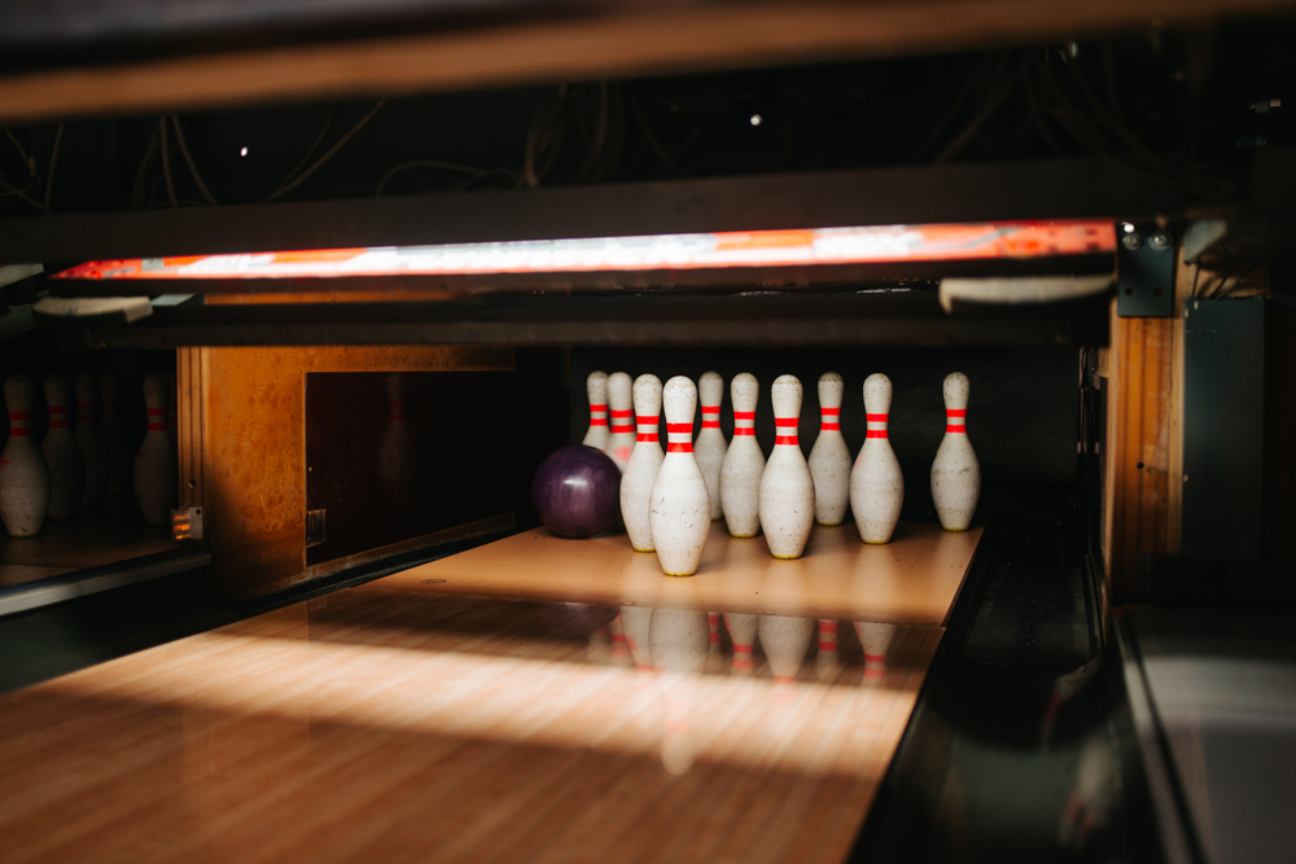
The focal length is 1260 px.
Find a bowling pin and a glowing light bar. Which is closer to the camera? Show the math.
Bowling pin: pixel (679, 487), depth ≈ 251.1 cm
Glowing light bar: pixel (638, 251), depth ≈ 161.4 cm
Depths: 161.4 < 251.1
Closer to the camera: glowing light bar
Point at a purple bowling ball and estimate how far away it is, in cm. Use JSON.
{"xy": [577, 491], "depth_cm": 287.6}
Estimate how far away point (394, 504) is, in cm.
315.4
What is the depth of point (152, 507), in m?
2.959
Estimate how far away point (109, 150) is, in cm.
192.7
